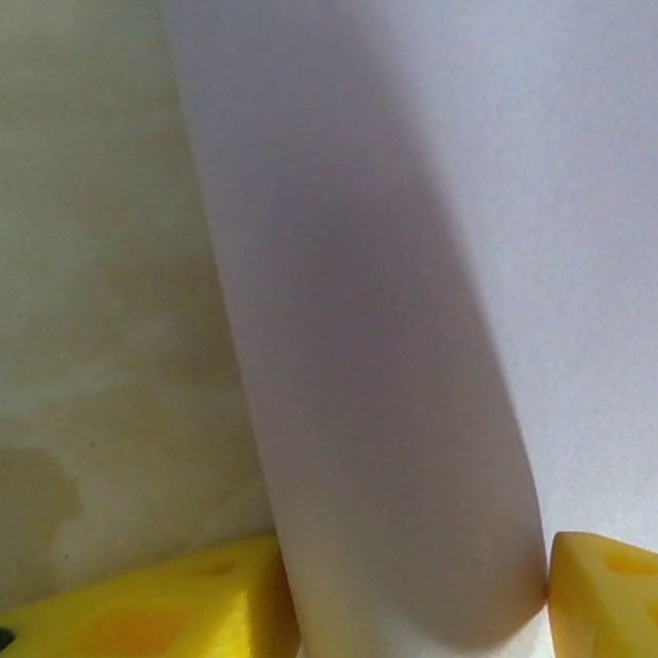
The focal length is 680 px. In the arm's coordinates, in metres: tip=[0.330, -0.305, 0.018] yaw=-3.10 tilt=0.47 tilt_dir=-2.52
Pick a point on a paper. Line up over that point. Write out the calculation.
Paper: at (484, 125)
Spot straight below the gripper: (420, 563)
Offset right in the picture ≈ 0.009 m
Offset up in the picture ≈ 0.060 m
Picture right, in the arm's axes = (cos(yaw), sin(yaw)) = (cos(-3.10), sin(-3.10)) = (-0.999, -0.042)
Picture up, in the arm's axes = (-sin(yaw), cos(yaw)) = (0.042, -0.999)
Move = offset right × picture right + offset up × picture up = 0.009 × (-0.999, -0.042) + 0.060 × (0.042, -0.999) = (-0.006, -0.060) m
Goal = tip + move = (0.330, -0.305) + (-0.006, -0.060) = (0.324, -0.365) m
Distance to move = √((-0.006)² + (-0.060)²) = 0.060 m
Lined up before the move (within 0.02 m)? 0.060 ≥ 0.02, so no
